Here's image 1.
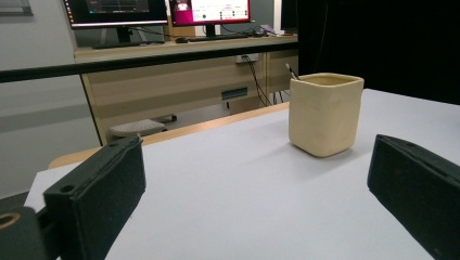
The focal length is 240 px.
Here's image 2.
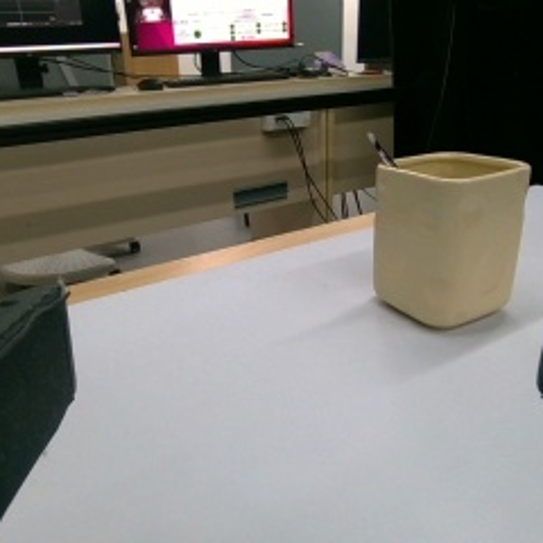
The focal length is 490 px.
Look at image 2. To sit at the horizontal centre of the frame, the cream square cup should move left.
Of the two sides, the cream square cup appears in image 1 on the right.
